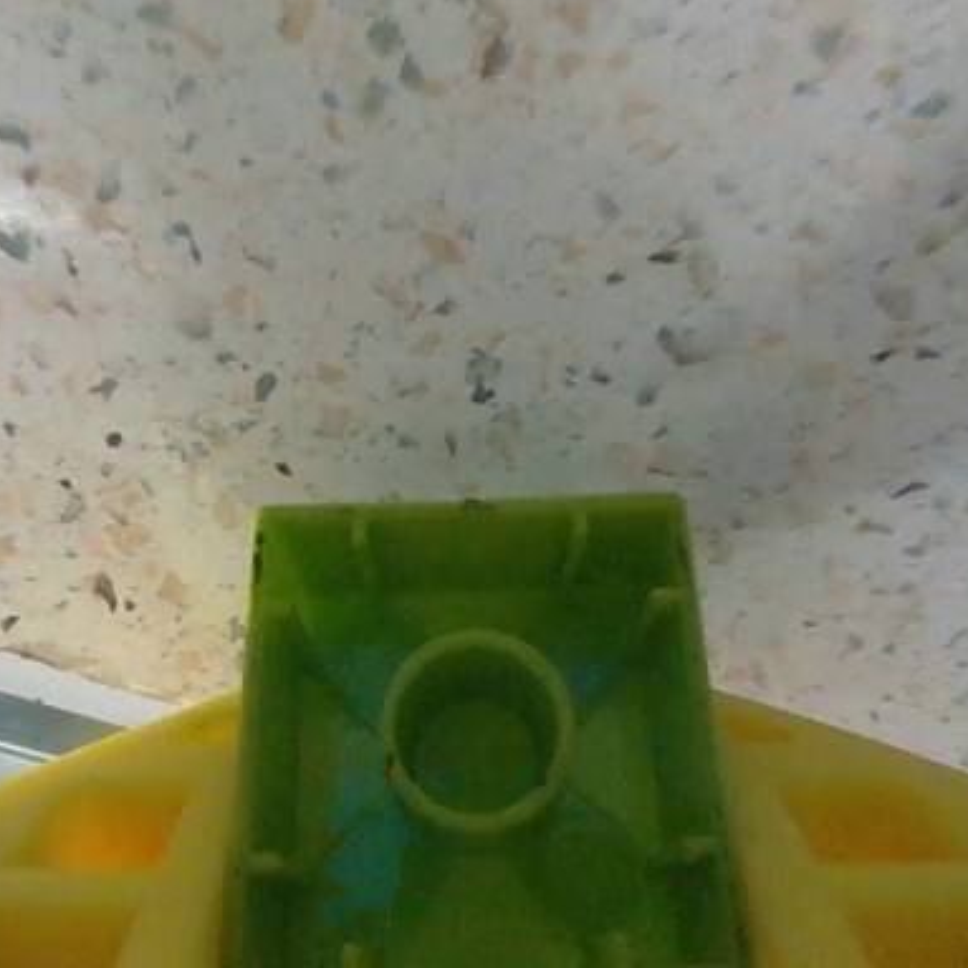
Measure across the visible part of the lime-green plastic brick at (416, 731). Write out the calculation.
True size: about 3.4 cm
Endpoints: (243, 731), (711, 731)
Apparent size = 711 - 243 = 468 px
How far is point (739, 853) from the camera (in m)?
0.07
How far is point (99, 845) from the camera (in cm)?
7.2
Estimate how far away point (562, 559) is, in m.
0.08
